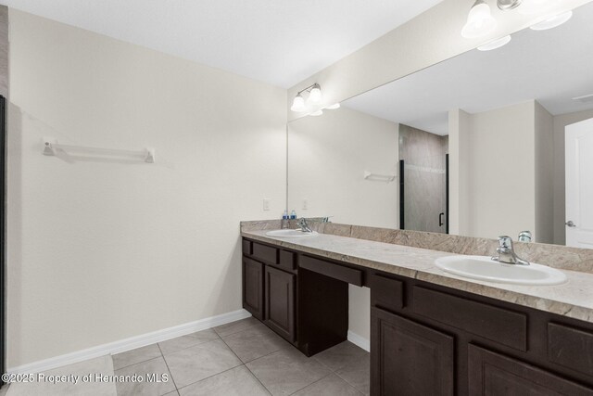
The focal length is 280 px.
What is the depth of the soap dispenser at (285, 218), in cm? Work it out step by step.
Edge pixels: (285, 210), (285, 229)
Physical size ≈ 19.9 cm
Apparent size = 229 - 210 = 19 px
Distance from the camera = focal length * physical size / apparent size = 280 * 19.9 / 19 = 293.3 cm
